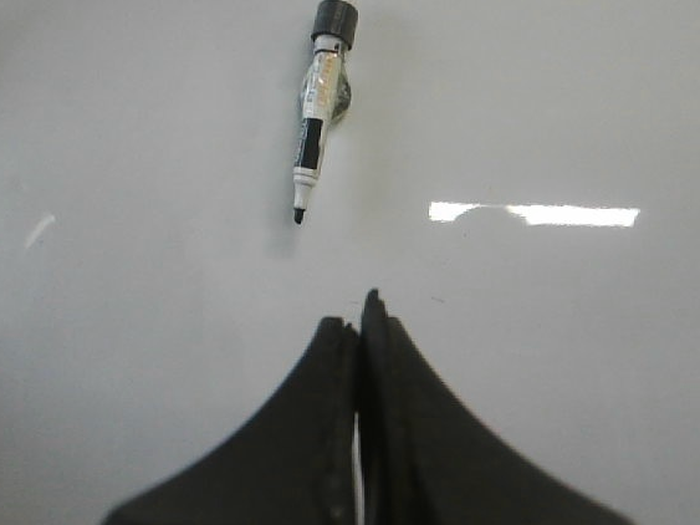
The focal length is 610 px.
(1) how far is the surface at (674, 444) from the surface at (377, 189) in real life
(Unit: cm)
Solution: The distance is about 21.9 centimeters.
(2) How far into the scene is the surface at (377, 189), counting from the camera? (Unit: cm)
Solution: Estimated at 35.6 centimeters.
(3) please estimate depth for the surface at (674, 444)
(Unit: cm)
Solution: Roughly 34.7 centimeters.
